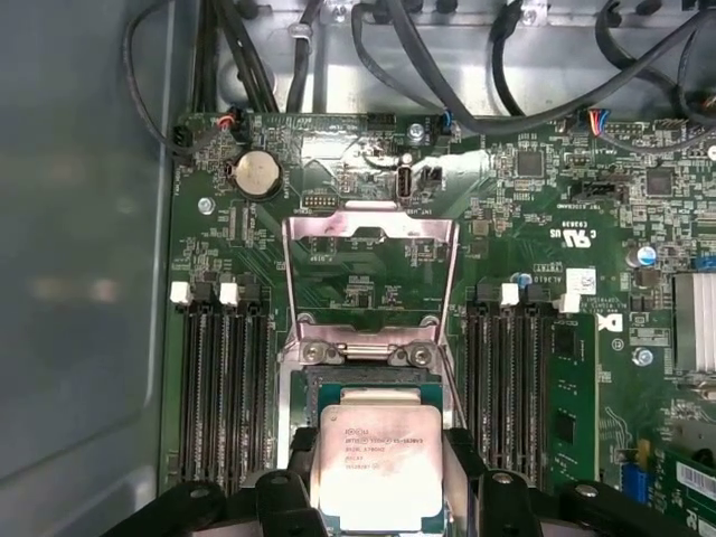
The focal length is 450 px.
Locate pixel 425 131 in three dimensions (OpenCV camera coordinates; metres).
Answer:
(0.032, -0.065, 0.202)

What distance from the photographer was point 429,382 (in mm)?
163

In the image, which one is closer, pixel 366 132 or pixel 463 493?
pixel 463 493

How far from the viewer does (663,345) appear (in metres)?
0.193

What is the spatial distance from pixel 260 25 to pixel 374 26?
59mm

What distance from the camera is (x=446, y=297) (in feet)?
0.616

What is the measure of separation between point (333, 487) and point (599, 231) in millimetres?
155

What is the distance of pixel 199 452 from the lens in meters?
0.192

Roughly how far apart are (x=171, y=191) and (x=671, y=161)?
22.8 cm

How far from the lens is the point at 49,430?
0.427 feet

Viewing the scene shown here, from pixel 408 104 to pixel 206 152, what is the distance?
9.9 cm

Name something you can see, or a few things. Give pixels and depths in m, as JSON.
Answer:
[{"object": "cpu", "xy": [379, 453], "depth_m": 0.156}]

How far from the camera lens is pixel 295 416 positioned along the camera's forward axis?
19.2 cm

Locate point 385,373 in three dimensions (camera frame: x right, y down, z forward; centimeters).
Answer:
(1.1, 3.8, 16.8)

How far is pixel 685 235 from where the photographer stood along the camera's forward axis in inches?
7.71

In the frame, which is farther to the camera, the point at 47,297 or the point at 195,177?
the point at 195,177

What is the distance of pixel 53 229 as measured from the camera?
130mm

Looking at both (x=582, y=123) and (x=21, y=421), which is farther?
(x=582, y=123)
